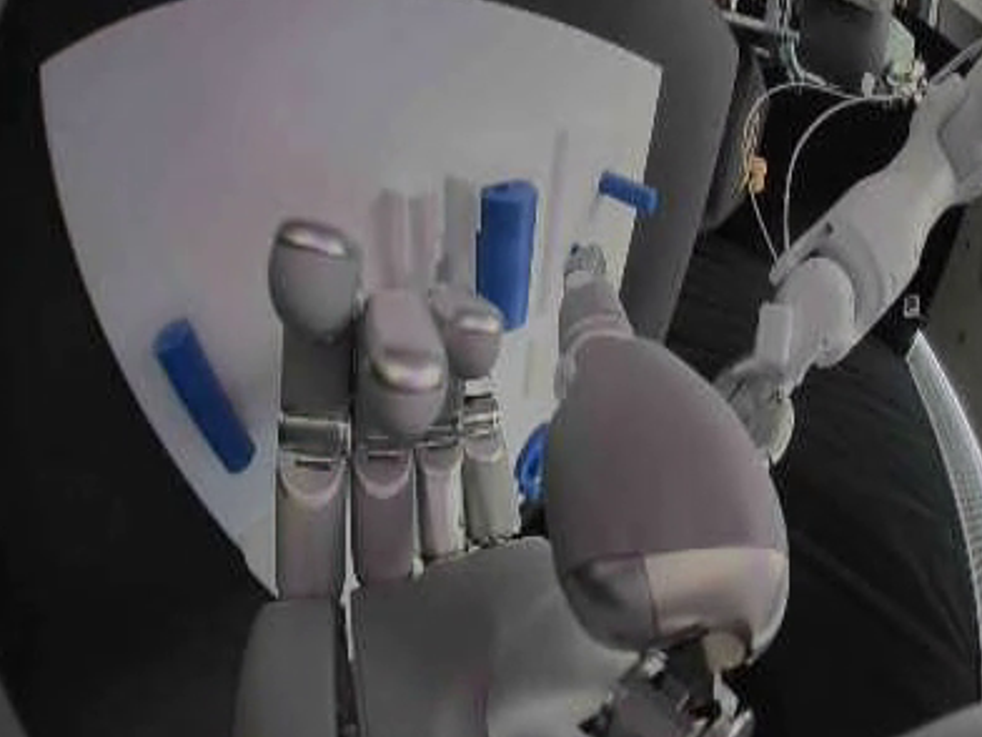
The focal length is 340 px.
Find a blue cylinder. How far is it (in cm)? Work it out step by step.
Position in the image: (507, 251)
Edges: (478, 252), (533, 257)
Apparent size = √((533 − 478)² + (257 − 252)²) = 55 px
True size ≈ 2.7 cm
Distance from the camera = focal length × true size ÷ apparent size = 340 × 2.7 ÷ 55 = 16.7 cm
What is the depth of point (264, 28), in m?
0.070
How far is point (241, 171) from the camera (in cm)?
8.3
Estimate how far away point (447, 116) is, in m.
0.136
